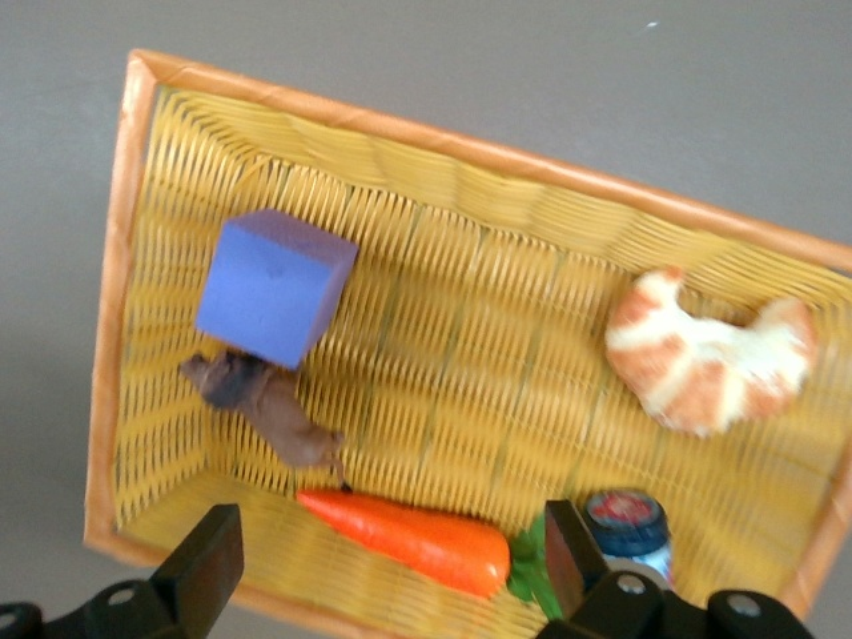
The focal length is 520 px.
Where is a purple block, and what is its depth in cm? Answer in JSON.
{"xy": [280, 272], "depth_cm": 26.0}
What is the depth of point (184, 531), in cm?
31.8
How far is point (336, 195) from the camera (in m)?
0.308
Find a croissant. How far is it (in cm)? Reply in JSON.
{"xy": [702, 376], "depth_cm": 25.7}
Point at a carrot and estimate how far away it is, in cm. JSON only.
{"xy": [459, 551], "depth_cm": 31.4}
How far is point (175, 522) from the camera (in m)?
0.321
